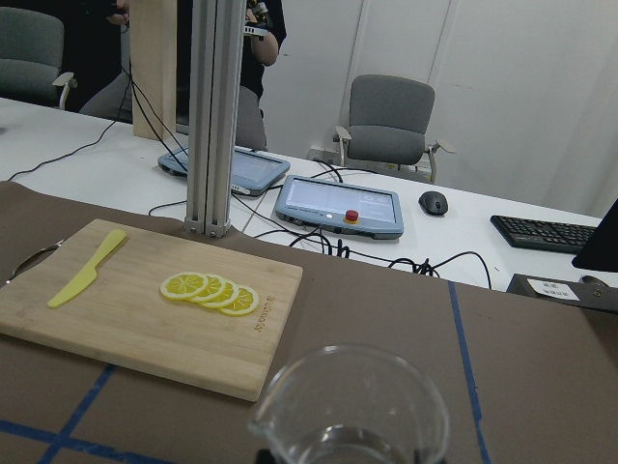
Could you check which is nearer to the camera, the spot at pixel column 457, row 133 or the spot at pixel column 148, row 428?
The spot at pixel column 148, row 428
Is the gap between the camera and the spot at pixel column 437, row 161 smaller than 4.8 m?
Yes
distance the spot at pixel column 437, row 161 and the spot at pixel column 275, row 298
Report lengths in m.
~2.20 m
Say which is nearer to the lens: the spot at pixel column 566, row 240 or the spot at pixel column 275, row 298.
The spot at pixel column 275, row 298
